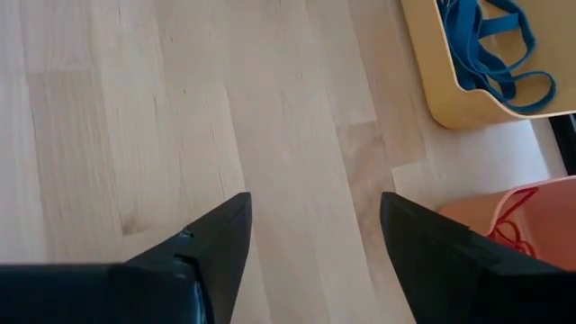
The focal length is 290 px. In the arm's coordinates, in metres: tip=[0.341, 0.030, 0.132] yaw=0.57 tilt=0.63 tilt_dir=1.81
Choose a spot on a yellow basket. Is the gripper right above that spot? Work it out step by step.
Yellow basket: at (464, 109)
Where the gripper would land: (261, 220)
Gap right in the image ≈ 0.175 m
Gap up in the image ≈ 0.098 m
Image right, in the arm's axes = (cos(yaw), sin(yaw)) = (cos(0.57), sin(0.57)) = (0.842, 0.540)
Image up, in the arm's axes = (-sin(yaw), cos(yaw)) = (-0.540, 0.842)
Move = gap right * image right + gap up * image up = 0.175 * (0.842, 0.540) + 0.098 * (-0.540, 0.842) = (0.094, 0.177) m
New position = tip + move = (0.341, 0.030) + (0.094, 0.177) = (0.435, 0.207) m
Length of the move = sqrt(0.094^2 + 0.177^2) = 0.200 m
Lined up (within 0.02 m)? 0.200 >= 0.02, so no
